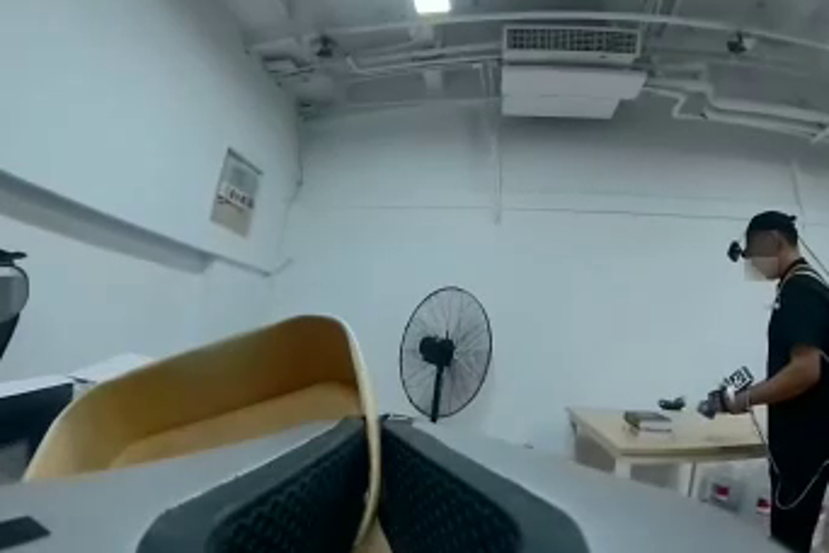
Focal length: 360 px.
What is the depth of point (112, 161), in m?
1.584
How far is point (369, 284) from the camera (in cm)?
281.6
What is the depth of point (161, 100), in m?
1.827
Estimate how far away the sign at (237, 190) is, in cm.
266.3
